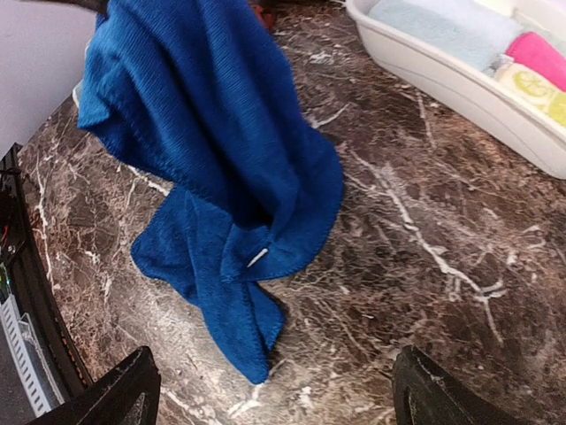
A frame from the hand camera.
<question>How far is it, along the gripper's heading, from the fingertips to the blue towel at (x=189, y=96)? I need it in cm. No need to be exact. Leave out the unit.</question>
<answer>7</answer>
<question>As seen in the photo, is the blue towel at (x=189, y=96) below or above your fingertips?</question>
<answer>Above</answer>
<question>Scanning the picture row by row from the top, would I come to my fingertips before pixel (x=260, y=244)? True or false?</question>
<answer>False</answer>
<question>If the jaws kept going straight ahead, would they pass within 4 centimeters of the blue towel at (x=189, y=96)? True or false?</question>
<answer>False</answer>
